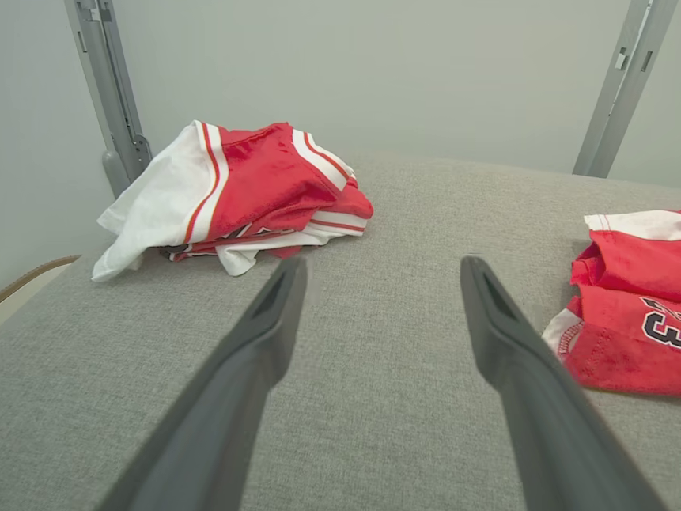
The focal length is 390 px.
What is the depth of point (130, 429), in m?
0.197
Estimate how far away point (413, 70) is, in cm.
73.5
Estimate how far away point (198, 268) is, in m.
0.291
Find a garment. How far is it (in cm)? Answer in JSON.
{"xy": [242, 191], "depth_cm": 28.0}
